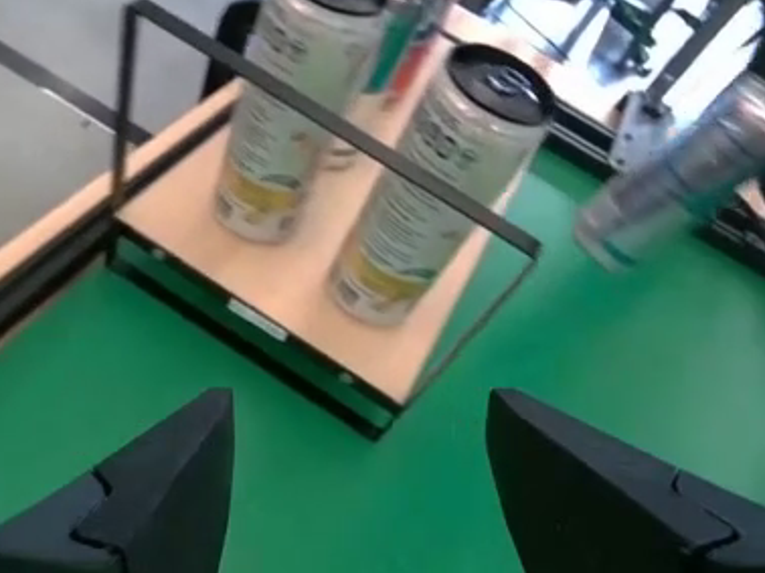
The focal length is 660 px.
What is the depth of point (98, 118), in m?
1.889
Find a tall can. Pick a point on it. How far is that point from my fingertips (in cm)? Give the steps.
Where the fingertips would meet: at (362, 419), depth ≈ 11.0 cm
Tall can: at (662, 197), depth ≈ 41.9 cm
Forward = object depth − fingertip depth = 41.9 − 11.0 = 30.9 cm
Right of the fingertips ≈ 22.2 cm
Down from the fingertips ≈ -8.8 cm
Total distance = √(forward² + right² + down²) = √(30.9² + 22.2² + (-8.8)²) = 39.1 cm
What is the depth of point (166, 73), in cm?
212.4
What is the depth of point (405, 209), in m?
0.325
